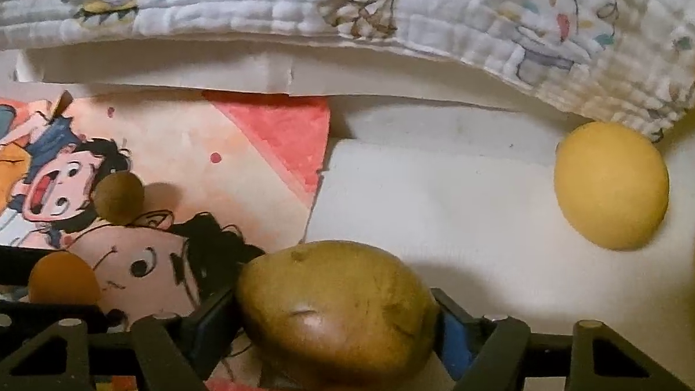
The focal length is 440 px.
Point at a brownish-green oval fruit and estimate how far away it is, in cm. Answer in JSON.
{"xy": [335, 315], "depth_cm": 10.7}
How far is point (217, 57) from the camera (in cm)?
20.9
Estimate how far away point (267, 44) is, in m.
0.20
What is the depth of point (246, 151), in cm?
23.5
